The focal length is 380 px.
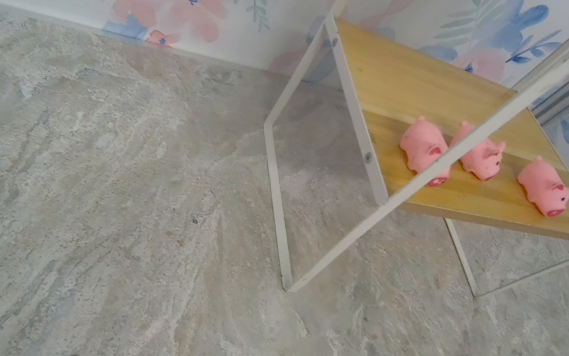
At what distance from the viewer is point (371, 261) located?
0.458 metres

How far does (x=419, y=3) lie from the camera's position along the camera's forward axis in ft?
1.805

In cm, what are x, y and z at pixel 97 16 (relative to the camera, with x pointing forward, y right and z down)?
(44.7, -23.0, -18.6)

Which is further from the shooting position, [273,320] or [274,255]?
[274,255]

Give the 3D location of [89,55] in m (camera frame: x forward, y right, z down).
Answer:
(0.410, -0.220, -0.128)

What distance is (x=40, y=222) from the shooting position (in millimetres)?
304

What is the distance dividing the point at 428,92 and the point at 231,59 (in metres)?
0.282

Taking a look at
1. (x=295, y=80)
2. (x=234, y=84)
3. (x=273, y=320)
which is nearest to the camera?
(x=273, y=320)

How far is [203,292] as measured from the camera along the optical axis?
0.341 meters

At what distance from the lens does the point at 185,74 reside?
1.531 feet

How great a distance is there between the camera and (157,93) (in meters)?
0.430

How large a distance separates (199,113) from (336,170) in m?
0.191

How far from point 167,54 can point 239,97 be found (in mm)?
104

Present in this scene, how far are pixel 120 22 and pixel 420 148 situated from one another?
38.8 cm

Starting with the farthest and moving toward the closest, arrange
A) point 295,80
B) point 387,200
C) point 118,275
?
point 295,80 > point 118,275 > point 387,200

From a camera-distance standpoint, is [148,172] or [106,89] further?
[106,89]

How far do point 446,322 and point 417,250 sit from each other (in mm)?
83

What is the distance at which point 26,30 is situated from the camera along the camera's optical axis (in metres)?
0.388

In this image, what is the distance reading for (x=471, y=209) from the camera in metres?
0.313

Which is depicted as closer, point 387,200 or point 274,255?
point 387,200

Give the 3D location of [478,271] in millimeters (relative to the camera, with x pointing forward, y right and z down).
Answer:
(546, 266, 119)

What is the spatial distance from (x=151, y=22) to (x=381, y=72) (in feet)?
0.986

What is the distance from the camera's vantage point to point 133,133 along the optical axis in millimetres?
388
